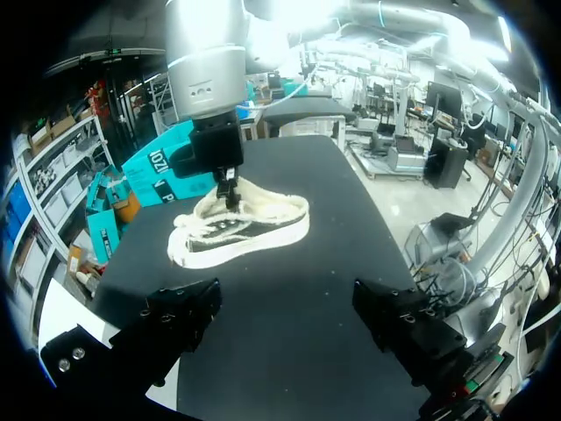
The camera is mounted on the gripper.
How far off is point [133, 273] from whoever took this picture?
Depth: 11.4 in.
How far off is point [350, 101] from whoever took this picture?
Depth: 129.2 in.
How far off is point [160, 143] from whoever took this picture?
Depth: 21.6 in.
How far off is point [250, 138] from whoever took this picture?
Depth: 54.2 in.
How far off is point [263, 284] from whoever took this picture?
Depth: 10.7 in.
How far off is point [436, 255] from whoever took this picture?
Depth: 28.7 in.
